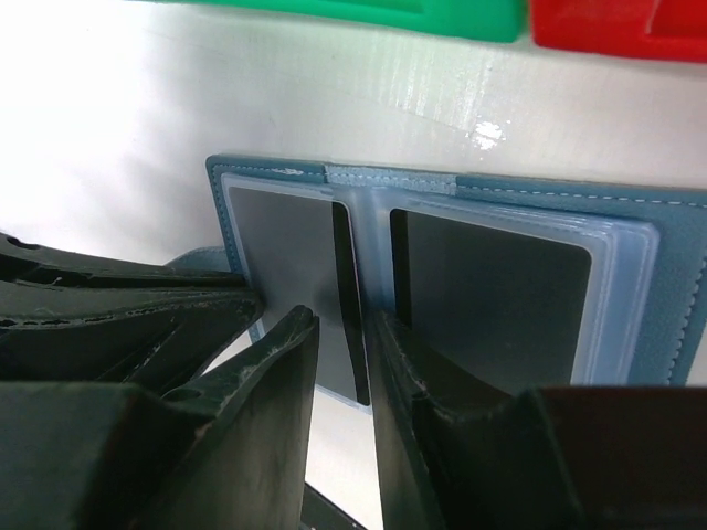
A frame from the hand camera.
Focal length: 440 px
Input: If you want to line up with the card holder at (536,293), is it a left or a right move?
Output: Right!
